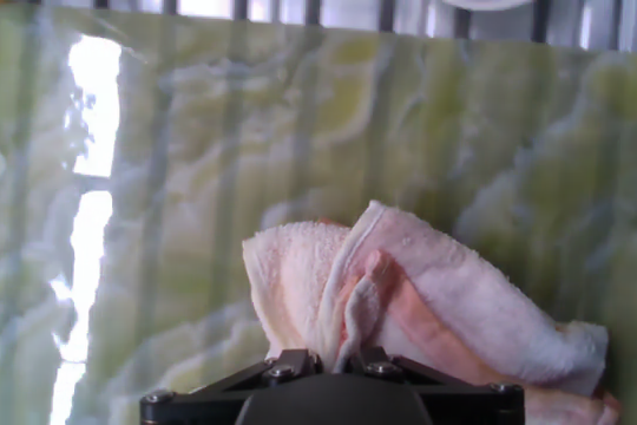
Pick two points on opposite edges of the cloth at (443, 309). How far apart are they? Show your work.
Actual size ≈ 14.9 cm
Endpoints: (244, 258), (604, 351)
Size in the image = sqrt((604 - 244)^2 + (351 - 258)^2) = 372 px
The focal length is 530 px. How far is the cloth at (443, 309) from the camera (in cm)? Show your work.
Depth = focal length * actual size / size in the image = 530 * 14.9 / 372 = 21.2 cm
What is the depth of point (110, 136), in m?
0.303
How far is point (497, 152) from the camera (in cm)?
28.5
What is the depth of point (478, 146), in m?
0.286
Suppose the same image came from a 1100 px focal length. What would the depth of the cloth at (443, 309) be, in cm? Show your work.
Depth = focal length * actual size / size in the image = 1100 * 14.9 / 372 = 44.1 cm
